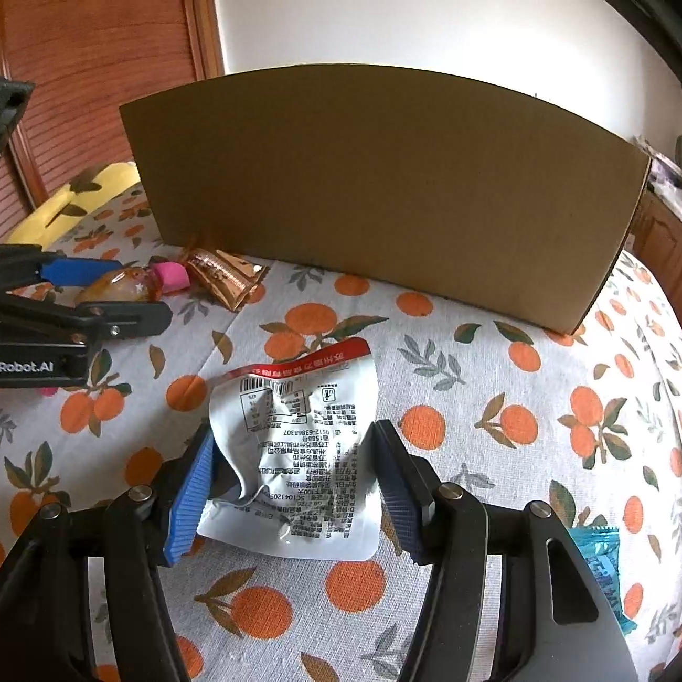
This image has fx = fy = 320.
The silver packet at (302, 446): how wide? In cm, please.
5.3 cm
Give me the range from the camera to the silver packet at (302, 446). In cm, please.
10.0 cm
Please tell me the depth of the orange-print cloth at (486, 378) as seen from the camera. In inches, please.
5.3 in
